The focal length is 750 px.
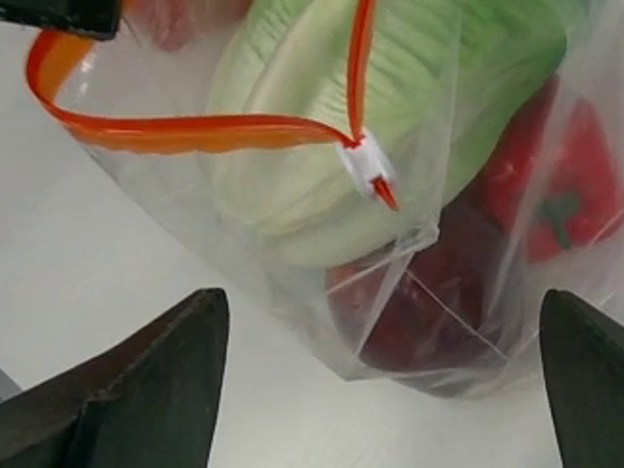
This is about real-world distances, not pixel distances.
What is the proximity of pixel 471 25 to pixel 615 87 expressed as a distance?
0.579 ft

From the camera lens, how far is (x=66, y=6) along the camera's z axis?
0.194 meters

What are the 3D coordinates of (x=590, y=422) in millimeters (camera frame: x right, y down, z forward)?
(43, 29, 112)

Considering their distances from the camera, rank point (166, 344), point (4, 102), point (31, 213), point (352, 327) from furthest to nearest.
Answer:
point (4, 102), point (31, 213), point (352, 327), point (166, 344)

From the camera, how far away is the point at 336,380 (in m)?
0.372

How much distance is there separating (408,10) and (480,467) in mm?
208

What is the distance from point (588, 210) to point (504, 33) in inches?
4.90

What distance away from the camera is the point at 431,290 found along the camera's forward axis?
26.7 cm

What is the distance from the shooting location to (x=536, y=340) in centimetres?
33.2

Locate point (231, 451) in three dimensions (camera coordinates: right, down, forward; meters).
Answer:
(-0.039, 0.107, 0.378)

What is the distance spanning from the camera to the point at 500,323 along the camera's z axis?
301 mm

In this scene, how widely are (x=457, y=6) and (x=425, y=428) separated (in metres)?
0.201

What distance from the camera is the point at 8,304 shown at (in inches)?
18.15

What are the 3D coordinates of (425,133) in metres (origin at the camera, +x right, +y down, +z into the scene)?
(0.036, -0.032, 0.233)

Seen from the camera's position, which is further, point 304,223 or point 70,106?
point 304,223

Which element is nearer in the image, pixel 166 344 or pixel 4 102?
pixel 166 344

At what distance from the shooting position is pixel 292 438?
1.213 feet

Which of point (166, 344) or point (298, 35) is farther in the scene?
point (298, 35)

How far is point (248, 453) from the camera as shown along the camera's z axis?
0.375 m

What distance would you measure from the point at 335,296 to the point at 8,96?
364 mm

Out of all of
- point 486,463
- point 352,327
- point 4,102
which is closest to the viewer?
point 352,327

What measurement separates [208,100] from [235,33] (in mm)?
24

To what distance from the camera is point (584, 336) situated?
116 mm
